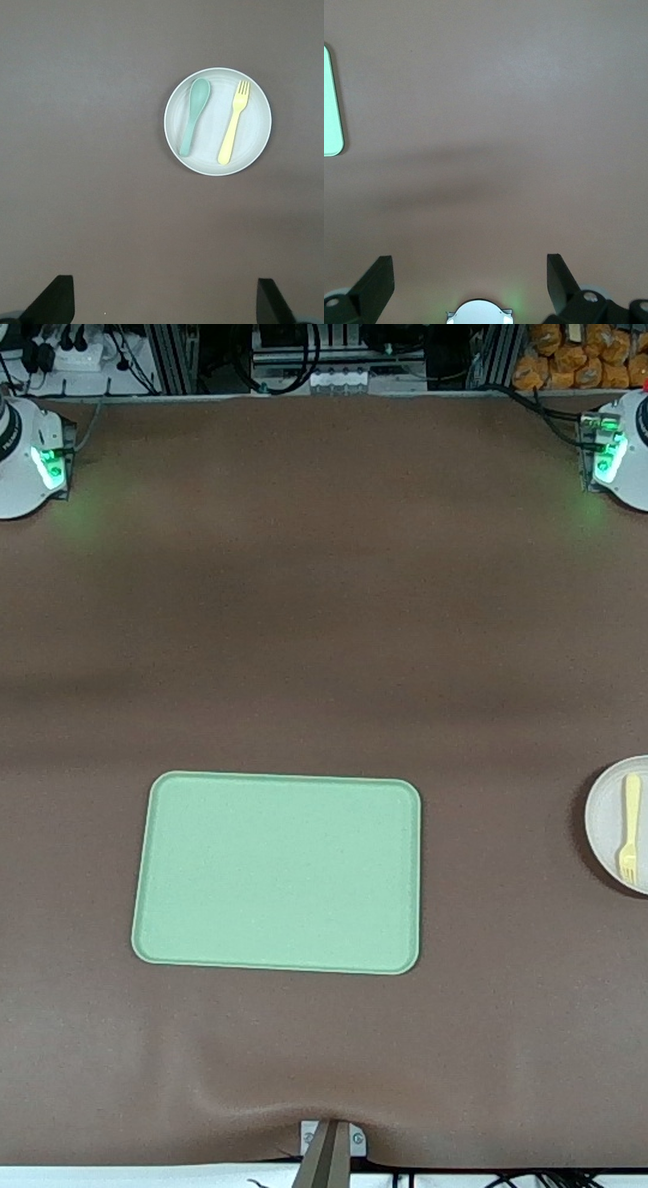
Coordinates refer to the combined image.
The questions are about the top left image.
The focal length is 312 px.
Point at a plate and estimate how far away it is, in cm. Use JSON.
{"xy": [215, 146], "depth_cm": 60.4}
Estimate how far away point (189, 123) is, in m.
0.587
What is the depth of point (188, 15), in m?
0.567
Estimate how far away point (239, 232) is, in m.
0.630
